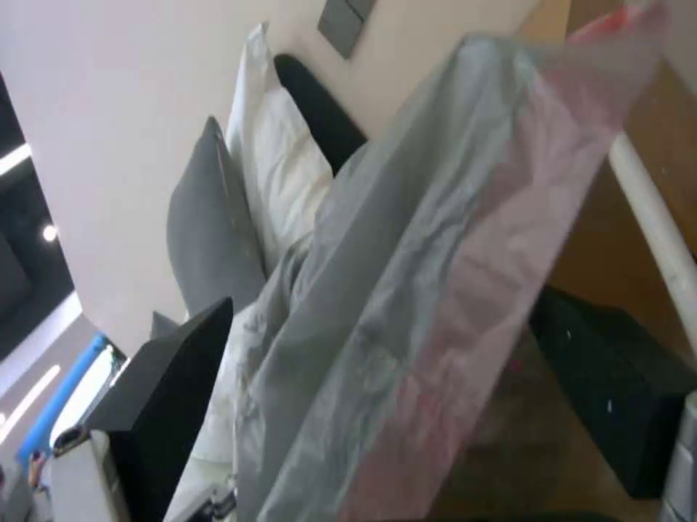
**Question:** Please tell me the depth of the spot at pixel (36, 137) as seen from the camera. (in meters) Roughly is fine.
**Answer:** 1.80 m.

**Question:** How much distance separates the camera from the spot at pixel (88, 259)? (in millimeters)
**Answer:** 2347 mm.

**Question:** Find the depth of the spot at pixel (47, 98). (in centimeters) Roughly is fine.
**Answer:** 157 cm.

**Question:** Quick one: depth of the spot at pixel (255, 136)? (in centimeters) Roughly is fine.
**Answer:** 83 cm.

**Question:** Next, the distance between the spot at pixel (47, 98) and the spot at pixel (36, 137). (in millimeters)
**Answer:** 346 mm.

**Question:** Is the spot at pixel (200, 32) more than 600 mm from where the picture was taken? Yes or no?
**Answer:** Yes.

